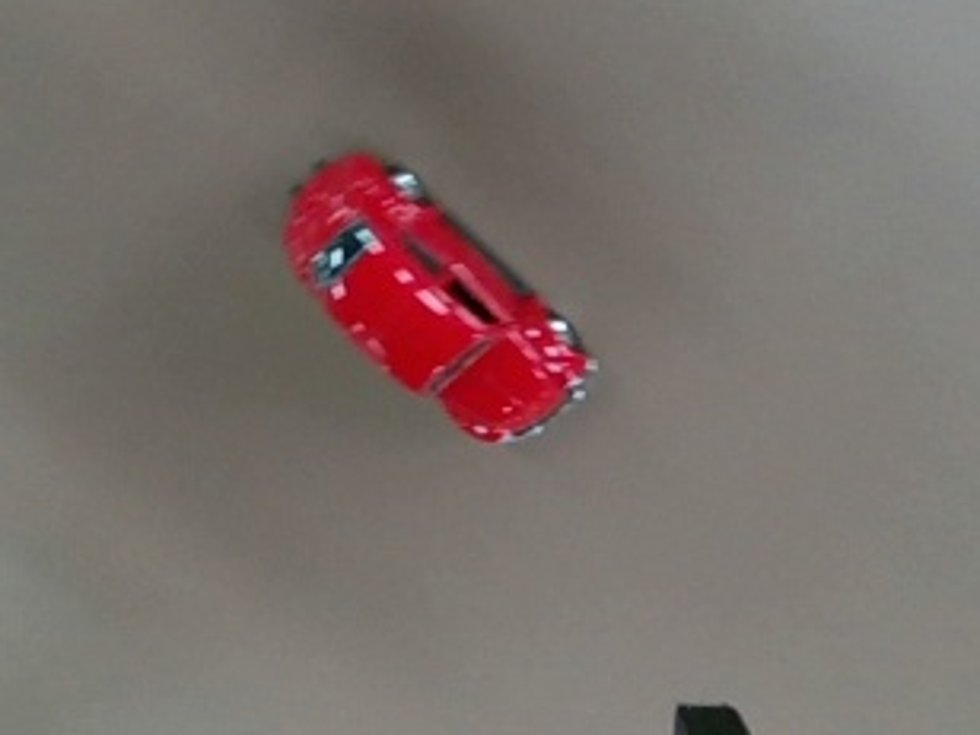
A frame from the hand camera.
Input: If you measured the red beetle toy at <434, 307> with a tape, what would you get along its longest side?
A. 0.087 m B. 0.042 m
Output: A
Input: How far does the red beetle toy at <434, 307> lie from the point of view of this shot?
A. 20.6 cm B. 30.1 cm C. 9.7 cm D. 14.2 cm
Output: B
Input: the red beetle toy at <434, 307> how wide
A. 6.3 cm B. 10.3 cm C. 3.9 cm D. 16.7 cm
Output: C
